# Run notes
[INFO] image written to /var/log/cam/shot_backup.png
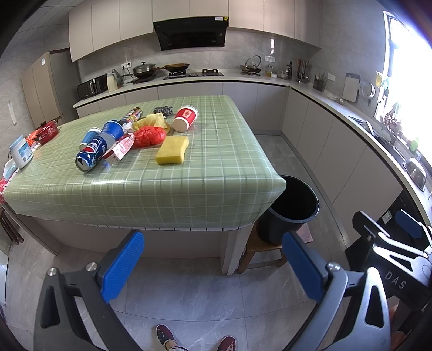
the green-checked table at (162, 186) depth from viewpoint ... 30.8 cm.
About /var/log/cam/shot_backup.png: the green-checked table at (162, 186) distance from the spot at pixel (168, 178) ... 1.9 cm.
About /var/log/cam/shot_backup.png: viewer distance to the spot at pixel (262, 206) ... 34.9 cm.
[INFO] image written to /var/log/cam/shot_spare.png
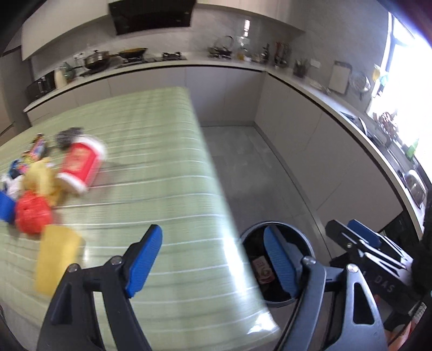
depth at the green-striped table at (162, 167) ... 25.4 cm.
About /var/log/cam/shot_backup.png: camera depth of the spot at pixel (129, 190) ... 30.6 cm.
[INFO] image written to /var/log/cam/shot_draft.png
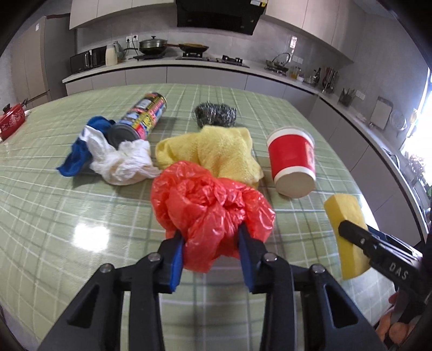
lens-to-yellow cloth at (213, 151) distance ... 16.4 cm.
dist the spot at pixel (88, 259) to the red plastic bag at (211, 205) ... 12.9 cm.
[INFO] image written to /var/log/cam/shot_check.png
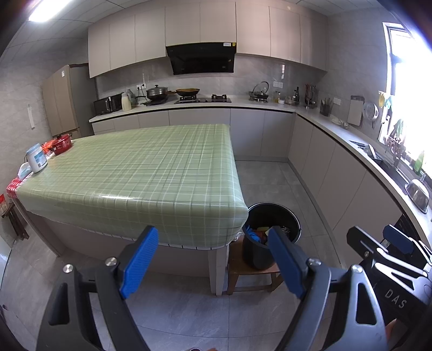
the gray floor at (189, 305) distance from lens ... 79.4 cm.
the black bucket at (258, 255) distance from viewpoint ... 54.3 cm.
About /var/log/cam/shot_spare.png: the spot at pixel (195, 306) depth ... 13.6 cm.
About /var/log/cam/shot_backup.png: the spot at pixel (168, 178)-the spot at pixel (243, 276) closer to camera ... The spot at pixel (168, 178).
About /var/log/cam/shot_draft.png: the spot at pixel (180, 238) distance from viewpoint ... 9.6 cm.
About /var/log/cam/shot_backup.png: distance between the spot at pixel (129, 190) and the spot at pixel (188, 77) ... 161.1 cm.
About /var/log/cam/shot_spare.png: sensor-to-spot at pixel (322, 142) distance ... 89.9 cm.
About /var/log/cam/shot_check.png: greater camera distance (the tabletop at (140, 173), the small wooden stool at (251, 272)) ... The small wooden stool.
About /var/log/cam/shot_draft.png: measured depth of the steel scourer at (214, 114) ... 25.0 cm.
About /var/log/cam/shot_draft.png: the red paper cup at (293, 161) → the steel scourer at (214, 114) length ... 14.7 cm.
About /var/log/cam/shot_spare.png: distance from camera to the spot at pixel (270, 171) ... 136.3 cm.
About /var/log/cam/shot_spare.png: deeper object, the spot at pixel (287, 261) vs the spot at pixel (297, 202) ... The spot at pixel (297, 202).
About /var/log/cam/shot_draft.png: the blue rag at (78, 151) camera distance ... 16.2 cm.
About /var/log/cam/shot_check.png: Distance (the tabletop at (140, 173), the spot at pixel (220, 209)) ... 28.9 cm.
